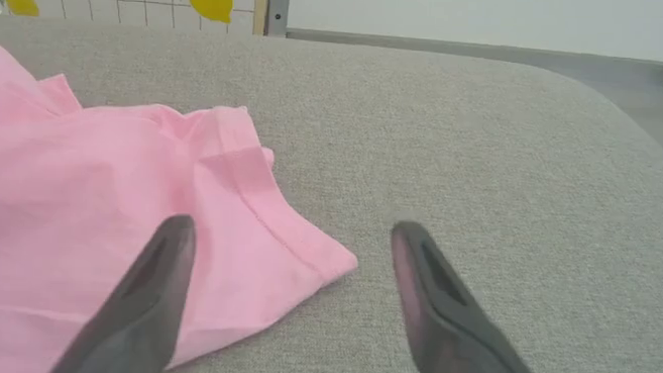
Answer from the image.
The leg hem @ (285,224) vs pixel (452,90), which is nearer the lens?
the leg hem @ (285,224)

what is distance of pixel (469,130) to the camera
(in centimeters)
35.1 cm

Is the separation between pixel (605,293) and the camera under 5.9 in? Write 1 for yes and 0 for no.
0

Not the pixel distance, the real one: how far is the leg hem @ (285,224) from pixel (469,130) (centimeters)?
17.6 cm

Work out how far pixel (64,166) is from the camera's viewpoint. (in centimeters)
19.1 cm

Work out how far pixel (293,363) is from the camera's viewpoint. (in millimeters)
195 mm

